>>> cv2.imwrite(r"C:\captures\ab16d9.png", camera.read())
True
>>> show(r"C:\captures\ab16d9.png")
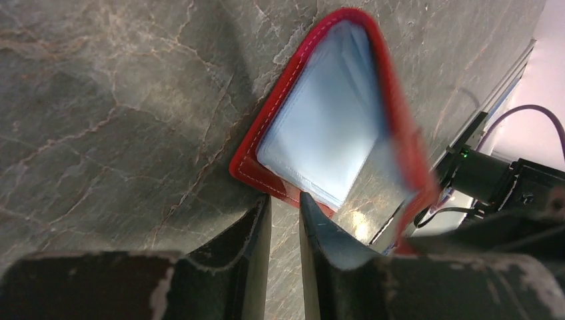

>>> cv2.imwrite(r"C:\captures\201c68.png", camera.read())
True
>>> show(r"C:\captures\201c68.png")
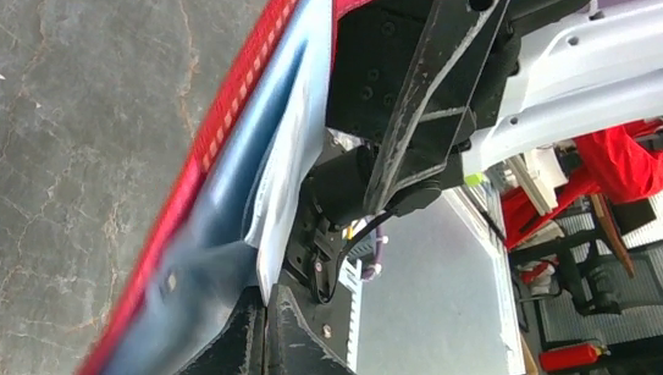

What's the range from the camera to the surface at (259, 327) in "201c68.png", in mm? 107
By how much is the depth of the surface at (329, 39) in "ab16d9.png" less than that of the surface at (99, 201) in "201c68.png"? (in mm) 174
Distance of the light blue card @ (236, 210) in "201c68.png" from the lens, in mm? 125
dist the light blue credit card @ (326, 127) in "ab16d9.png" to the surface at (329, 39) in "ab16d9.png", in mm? 45
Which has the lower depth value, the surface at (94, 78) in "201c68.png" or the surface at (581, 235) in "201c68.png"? surface at (94, 78) in "201c68.png"
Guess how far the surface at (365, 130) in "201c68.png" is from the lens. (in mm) 228
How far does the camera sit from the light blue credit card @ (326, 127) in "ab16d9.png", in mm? 155
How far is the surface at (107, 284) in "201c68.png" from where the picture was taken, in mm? 287
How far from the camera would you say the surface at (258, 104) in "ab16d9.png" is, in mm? 121
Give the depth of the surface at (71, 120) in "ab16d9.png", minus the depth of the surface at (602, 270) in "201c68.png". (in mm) -3467
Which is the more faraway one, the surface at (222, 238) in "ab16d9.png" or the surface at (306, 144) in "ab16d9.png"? surface at (306, 144) in "ab16d9.png"
